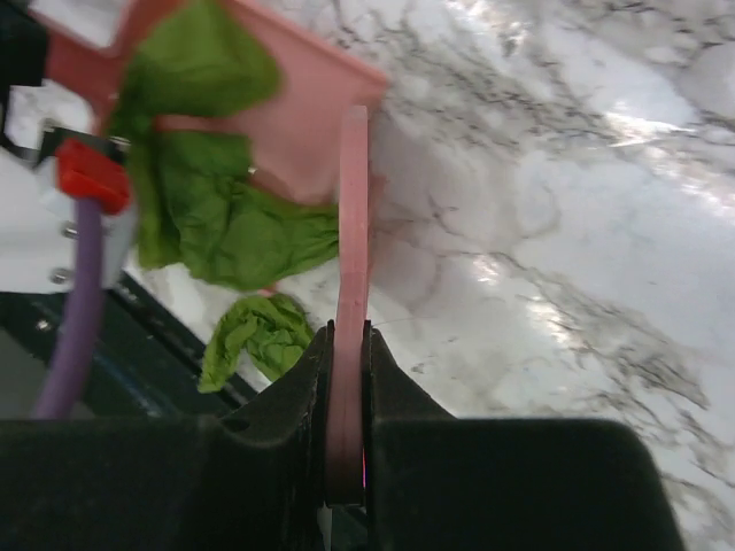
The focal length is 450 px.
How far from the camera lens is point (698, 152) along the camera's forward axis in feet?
0.65

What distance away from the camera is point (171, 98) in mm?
223

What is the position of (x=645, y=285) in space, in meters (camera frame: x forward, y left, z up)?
(0.223, -0.138, -0.004)

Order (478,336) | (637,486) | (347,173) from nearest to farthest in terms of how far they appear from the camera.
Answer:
(637,486) → (347,173) → (478,336)

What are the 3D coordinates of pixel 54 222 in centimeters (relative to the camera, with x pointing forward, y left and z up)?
(13.6, 9.6, 1.7)

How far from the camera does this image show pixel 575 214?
0.22 metres

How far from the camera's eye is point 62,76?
0.23 metres

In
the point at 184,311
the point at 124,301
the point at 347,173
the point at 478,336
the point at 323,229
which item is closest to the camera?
the point at 347,173

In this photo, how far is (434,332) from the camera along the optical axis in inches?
10.67

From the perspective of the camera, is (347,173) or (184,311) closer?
(347,173)

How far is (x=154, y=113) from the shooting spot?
0.23 metres

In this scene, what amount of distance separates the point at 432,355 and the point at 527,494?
24.0cm

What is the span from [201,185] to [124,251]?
11.6 centimetres

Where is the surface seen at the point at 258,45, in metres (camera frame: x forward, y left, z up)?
(0.226, 0.056, 0.118)

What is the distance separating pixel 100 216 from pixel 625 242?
222 mm

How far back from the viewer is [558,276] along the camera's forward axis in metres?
0.24

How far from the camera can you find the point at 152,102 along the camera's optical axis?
0.737 feet

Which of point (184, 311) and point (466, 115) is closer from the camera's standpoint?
point (466, 115)

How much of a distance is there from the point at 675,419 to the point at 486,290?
12.2cm

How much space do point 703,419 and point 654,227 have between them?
10.9 cm

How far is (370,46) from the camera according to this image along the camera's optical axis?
23.0 centimetres

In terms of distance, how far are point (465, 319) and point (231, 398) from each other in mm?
200
